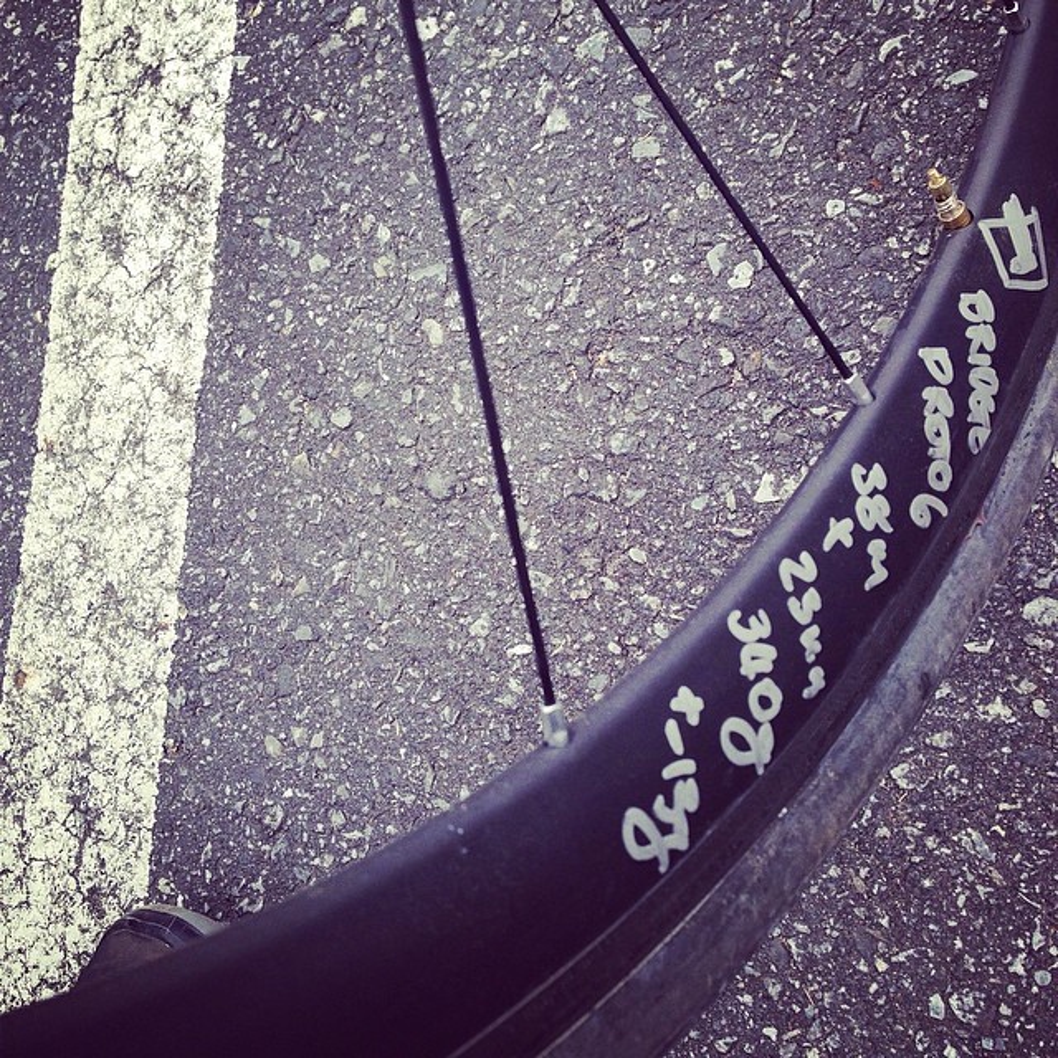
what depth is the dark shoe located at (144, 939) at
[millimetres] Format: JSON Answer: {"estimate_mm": 906}
